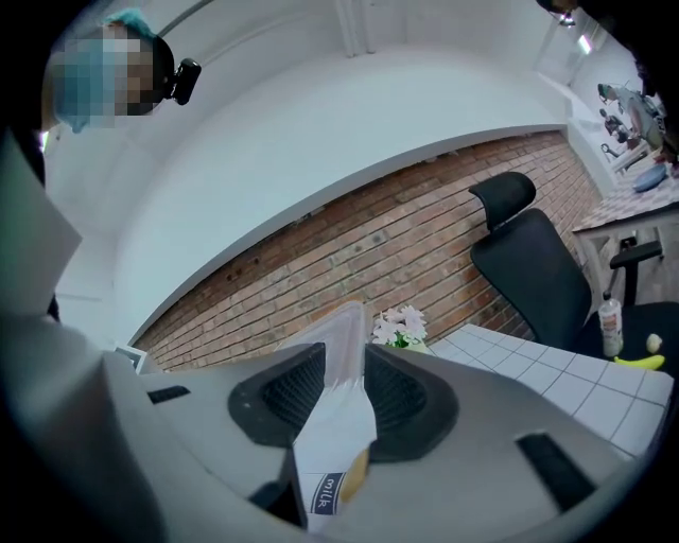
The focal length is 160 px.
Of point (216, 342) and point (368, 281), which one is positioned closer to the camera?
point (368, 281)

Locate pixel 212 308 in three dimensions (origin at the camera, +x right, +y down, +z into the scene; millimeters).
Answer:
(-721, 222, 729)

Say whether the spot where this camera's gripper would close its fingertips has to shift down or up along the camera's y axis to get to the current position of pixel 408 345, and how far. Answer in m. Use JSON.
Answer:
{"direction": "down", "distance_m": 0.151}

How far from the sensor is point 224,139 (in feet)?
2.475

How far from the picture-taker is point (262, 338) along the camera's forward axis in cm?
64.9

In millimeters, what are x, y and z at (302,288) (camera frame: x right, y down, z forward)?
(-169, 88, 653)

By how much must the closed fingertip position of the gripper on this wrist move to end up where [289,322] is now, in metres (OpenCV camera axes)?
(-0.223, 0.180, 0.533)

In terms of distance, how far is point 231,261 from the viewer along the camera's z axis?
745mm

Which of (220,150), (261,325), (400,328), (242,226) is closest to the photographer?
(400,328)

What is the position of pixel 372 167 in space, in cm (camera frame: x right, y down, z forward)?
(11.1, -38.4, 54.8)

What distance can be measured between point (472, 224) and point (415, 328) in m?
0.529

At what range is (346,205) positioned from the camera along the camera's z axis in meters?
0.677

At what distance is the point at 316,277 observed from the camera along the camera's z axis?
2.135ft

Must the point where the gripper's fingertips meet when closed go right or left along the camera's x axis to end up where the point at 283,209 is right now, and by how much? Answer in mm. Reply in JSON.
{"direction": "left", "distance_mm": 219}

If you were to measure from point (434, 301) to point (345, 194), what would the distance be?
58.3 centimetres

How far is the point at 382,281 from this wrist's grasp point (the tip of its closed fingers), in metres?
0.520

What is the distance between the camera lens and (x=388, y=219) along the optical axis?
0.637 m

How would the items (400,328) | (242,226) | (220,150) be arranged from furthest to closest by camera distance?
(220,150) > (242,226) > (400,328)

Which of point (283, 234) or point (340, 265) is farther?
point (283, 234)

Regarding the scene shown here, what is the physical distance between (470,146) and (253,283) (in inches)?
53.24

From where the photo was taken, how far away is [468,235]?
1.863ft

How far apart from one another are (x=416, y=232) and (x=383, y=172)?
0.937 feet

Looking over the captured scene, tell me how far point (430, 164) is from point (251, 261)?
3.222ft

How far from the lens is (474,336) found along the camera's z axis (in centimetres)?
38.8

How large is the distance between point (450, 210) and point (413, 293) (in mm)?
397

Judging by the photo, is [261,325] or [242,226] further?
[261,325]

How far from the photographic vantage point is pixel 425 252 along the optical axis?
0.590m
